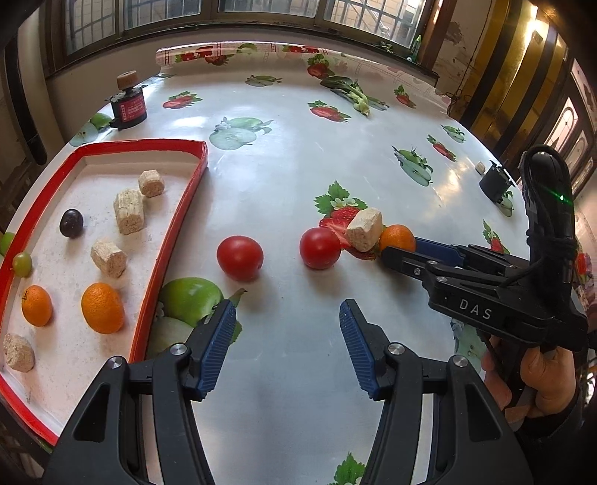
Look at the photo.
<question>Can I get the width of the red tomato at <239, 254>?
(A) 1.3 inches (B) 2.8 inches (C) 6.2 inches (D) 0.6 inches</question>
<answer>A</answer>
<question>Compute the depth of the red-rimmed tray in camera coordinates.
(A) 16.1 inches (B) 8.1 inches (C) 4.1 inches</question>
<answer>B</answer>
